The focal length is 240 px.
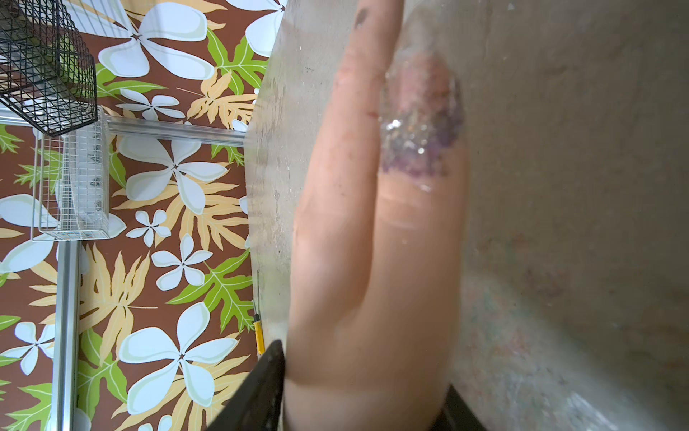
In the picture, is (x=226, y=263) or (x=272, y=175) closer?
(x=272, y=175)

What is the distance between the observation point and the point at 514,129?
10.8cm

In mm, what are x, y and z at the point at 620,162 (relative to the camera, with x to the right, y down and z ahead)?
(94, -16, 81)

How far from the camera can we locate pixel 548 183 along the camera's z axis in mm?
98

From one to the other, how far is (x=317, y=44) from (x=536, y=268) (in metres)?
0.29

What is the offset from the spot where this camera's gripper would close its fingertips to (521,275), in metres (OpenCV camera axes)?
(0.080, -0.025, 0.013)

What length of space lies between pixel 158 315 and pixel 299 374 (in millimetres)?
786

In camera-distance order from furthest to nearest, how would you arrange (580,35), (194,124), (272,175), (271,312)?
(194,124)
(271,312)
(272,175)
(580,35)

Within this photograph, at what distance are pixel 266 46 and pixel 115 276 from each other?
25.53 inches

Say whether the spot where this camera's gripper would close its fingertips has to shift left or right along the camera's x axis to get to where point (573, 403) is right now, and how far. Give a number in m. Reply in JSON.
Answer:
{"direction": "right", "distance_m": 0.090}

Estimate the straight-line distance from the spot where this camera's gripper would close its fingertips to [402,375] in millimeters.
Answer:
38

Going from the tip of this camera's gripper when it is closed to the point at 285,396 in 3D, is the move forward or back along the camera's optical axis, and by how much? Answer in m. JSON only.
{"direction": "back", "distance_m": 0.023}

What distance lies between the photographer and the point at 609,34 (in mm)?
82

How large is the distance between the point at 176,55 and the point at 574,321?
26.54 inches

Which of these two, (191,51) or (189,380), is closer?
(191,51)

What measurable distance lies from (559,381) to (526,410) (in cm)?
2.2

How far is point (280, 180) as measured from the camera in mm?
430

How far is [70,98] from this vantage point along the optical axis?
1.327ft

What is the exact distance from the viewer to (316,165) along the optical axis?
7.0cm

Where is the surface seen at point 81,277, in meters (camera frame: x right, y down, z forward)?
(-0.640, 0.142, 0.589)

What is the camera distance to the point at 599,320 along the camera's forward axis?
3.43 inches

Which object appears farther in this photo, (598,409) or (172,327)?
(172,327)

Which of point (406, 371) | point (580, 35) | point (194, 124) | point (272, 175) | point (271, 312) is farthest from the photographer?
point (194, 124)

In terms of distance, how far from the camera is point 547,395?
0.332ft

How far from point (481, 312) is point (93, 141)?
2.475ft

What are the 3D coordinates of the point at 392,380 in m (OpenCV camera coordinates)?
(0.013, 0.039, 0.062)

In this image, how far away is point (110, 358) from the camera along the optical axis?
0.59 meters
